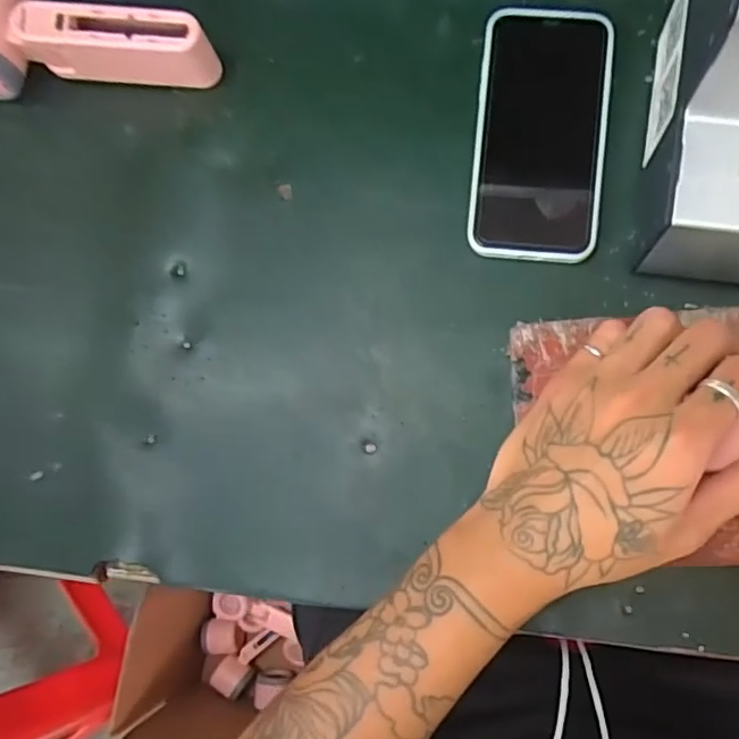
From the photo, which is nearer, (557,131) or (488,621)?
(488,621)

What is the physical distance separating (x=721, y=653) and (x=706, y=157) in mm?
263

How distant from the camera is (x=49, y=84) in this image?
17.44 inches

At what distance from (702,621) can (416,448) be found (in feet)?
0.621

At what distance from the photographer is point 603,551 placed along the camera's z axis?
27.0 cm

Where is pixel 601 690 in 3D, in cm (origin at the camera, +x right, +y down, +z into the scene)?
(18.2, 25.2, 47.2)

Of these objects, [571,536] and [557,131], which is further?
[557,131]

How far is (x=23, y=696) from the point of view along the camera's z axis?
2.925 feet

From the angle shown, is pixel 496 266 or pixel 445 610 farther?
pixel 496 266

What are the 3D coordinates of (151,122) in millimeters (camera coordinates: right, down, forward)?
(-127, -146, 427)

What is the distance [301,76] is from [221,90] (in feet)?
0.164

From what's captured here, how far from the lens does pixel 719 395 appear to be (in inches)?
10.25

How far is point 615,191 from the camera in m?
0.380

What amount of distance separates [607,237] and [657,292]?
4.4 centimetres

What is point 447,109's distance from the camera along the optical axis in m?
0.399

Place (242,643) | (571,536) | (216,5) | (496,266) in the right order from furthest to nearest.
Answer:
1. (242,643)
2. (216,5)
3. (496,266)
4. (571,536)

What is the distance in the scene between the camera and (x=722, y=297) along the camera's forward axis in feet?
1.157

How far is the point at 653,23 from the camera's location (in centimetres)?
38.8

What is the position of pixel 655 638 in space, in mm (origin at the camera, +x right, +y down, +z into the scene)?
(161, 152, 339)

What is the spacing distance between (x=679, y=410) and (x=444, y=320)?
162mm

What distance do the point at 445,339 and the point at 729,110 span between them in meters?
0.185

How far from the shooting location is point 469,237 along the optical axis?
0.389m

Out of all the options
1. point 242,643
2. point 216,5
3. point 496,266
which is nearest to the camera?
point 496,266
